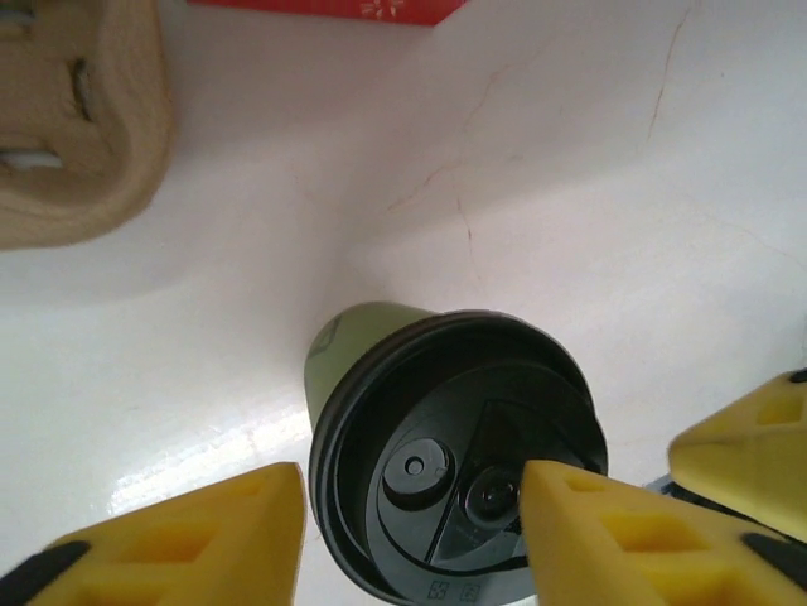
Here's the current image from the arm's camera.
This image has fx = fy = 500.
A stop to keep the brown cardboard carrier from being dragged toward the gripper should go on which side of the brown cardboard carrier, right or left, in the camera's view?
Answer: right
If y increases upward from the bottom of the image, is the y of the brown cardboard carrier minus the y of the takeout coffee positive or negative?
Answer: positive
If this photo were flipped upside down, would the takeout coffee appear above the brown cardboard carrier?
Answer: yes
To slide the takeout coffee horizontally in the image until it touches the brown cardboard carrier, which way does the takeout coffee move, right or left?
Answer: left
